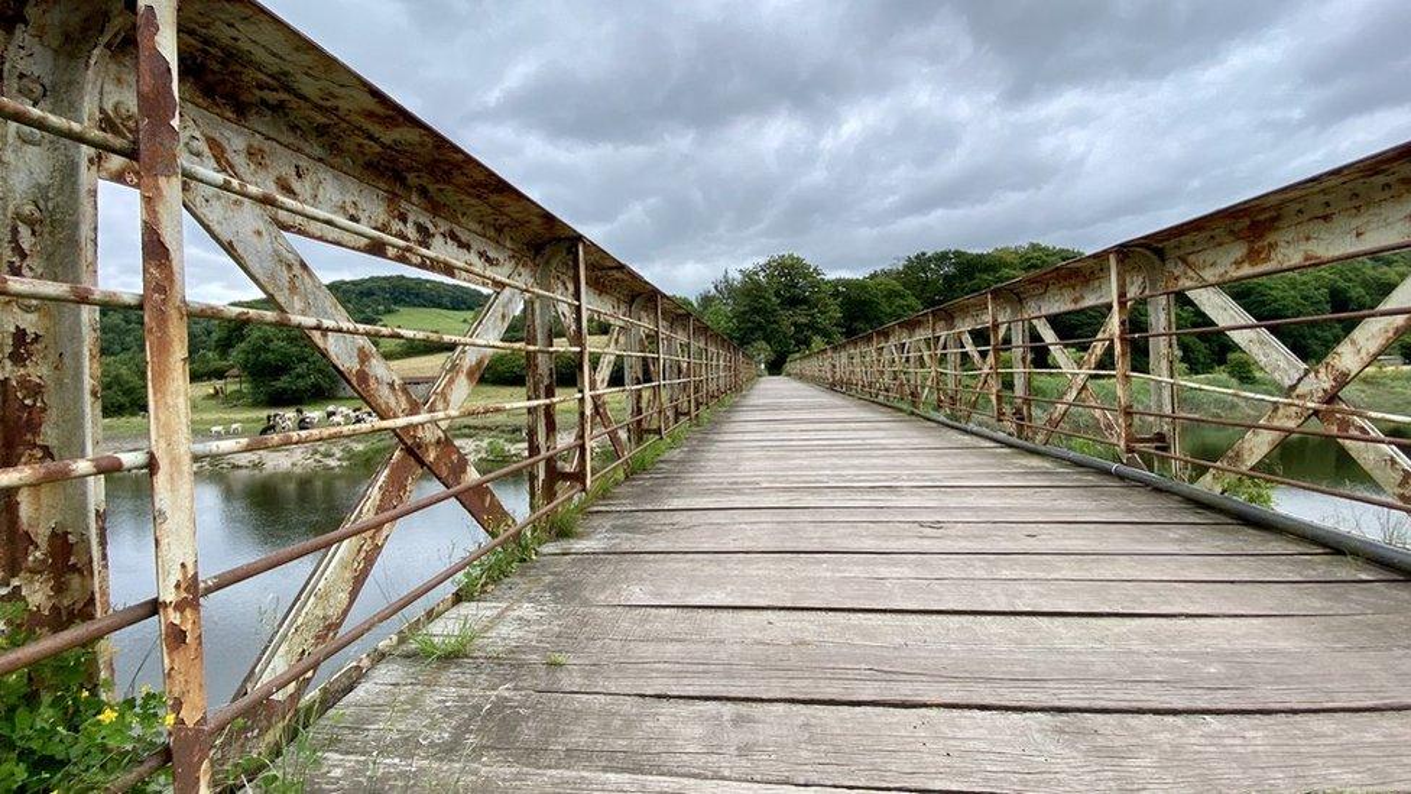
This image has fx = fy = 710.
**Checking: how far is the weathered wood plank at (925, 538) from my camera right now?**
Approx. 2583 millimetres

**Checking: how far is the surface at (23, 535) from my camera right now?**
Approx. 1713 millimetres

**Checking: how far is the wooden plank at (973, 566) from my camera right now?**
Approx. 2386 millimetres

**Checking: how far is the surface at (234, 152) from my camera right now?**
Approx. 1945 millimetres

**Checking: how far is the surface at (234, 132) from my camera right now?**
Approx. 1943 millimetres

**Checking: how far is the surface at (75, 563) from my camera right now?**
Approx. 1744 millimetres

